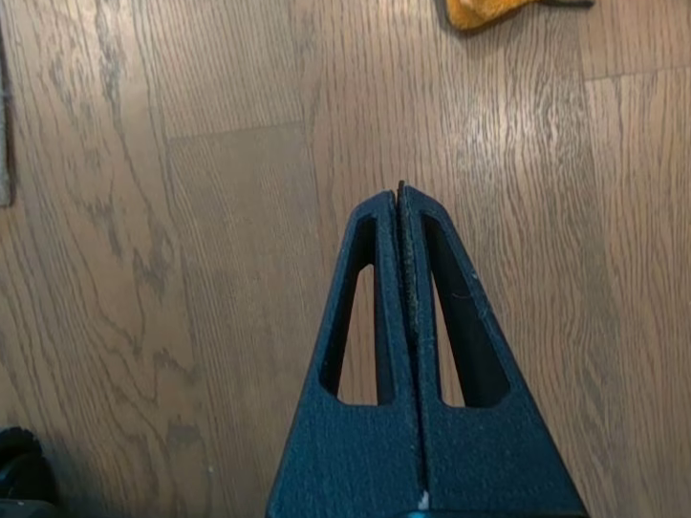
If I'm looking through this camera, how far away is pixel column 682, row 429?
(A) 42.2 in (B) 22.3 in (C) 79.9 in (D) 151.3 in
B
Give me the range from the camera to pixel column 202, row 239.
(A) 11.6 in (B) 22.0 in
B
How far is pixel column 363, row 139 away from pixel column 202, row 239?
(A) 14.8 in (B) 21.9 in (C) 6.8 in (D) 10.0 in
C
please estimate depth for pixel column 239, row 76
(A) 43.1 in (B) 21.5 in (C) 5.3 in (D) 10.7 in
B
For this image, is pixel column 144, row 499 less than 44 in away from the camera?
(A) Yes (B) No
A
